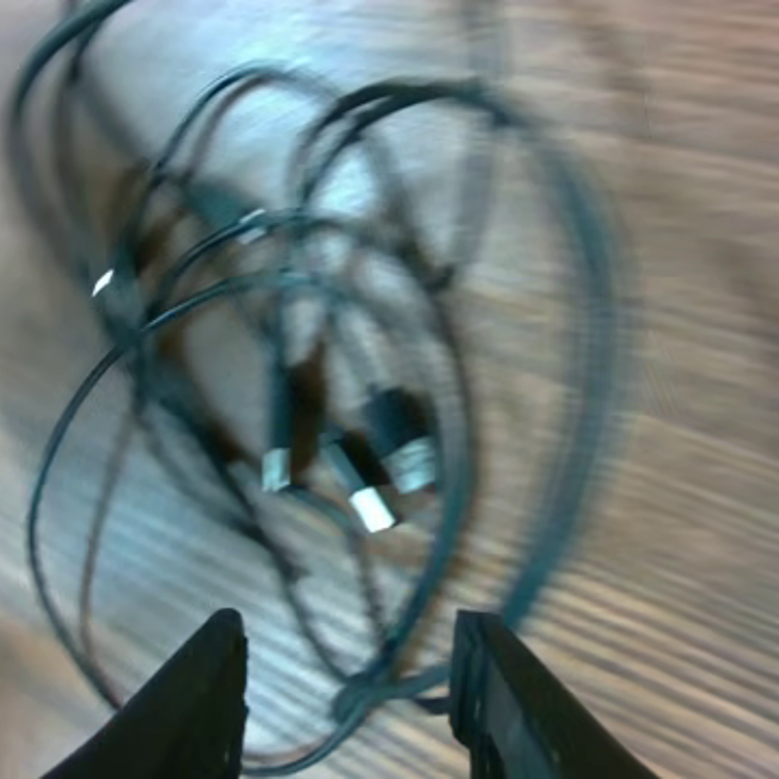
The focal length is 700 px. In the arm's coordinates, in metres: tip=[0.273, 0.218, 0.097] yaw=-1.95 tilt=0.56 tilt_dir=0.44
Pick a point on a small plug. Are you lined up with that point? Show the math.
Small plug: at (397, 429)
Going straight down, the gripper lands at: (524, 496)
Gap right in the image ≈ -0.035 m
Gap up in the image ≈ 0.017 m
Image right, in the arm's axes = (cos(yaw), sin(yaw)) = (cos(-1.95), sin(-1.95)) = (-0.370, -0.929)
Image up, in the arm's axes = (-sin(yaw), cos(yaw)) = (0.929, -0.370)
Move = gap right × image right + gap up × image up = -0.035 × (-0.370, -0.929) + 0.017 × (0.929, -0.370) = (0.029, 0.026) m
New position = tip + move = (0.273, 0.218) + (0.029, 0.026) = (0.302, 0.244) m
Length of the move = √(0.029² + 0.026²) = 0.039 m
Lined up (within 0.02 m)? 0.039 ≥ 0.02, so no
